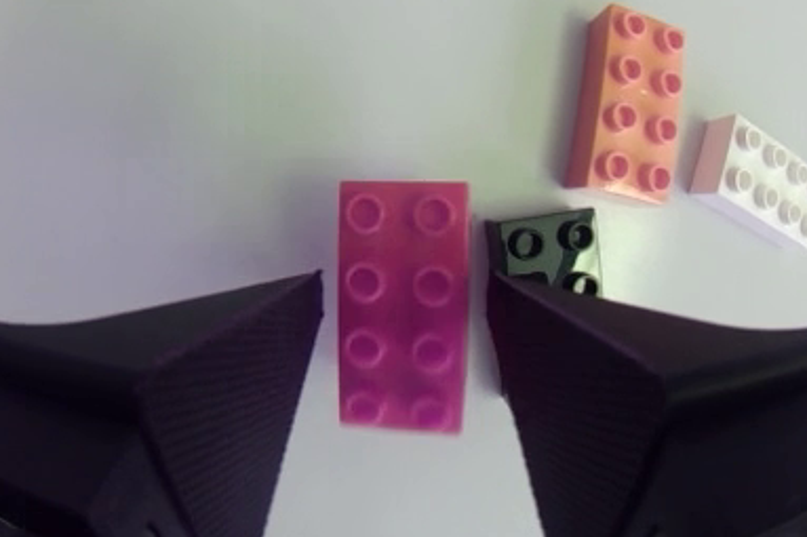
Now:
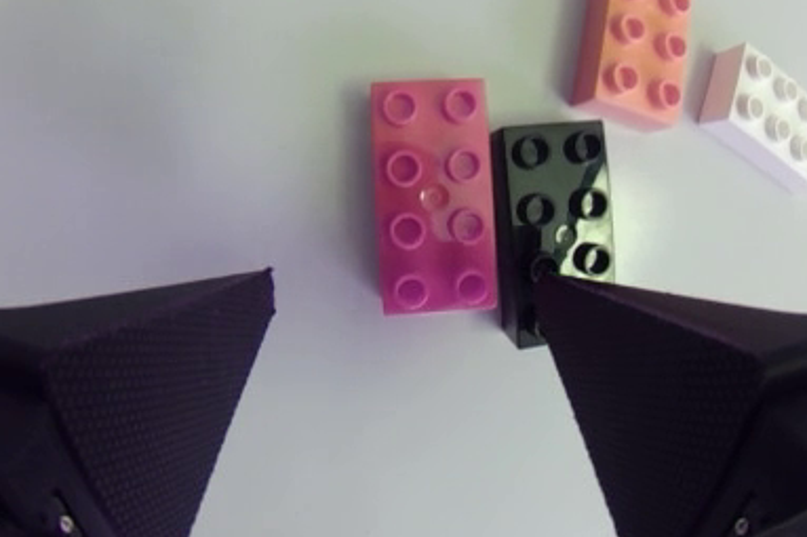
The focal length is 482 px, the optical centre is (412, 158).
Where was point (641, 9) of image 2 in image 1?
[633, 95]
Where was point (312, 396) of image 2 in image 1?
[327, 461]
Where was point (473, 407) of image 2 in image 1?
[475, 466]
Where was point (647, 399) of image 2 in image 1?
on the gripper
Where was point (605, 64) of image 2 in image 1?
[597, 152]
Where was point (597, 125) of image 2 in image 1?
[589, 213]
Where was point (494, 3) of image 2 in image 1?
[489, 90]
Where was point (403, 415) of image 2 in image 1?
[411, 475]
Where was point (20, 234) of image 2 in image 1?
[39, 312]
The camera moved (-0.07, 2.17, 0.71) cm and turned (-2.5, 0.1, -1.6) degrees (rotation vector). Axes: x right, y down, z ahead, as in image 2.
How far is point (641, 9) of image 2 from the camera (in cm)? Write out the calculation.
In image 1: (633, 95)
Lens distortion: too large to triangulate
Depth ≈ 13.4 cm
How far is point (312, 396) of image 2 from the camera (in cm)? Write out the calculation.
In image 1: (327, 461)
Lens distortion: too large to triangulate
Depth ≈ 14.0 cm
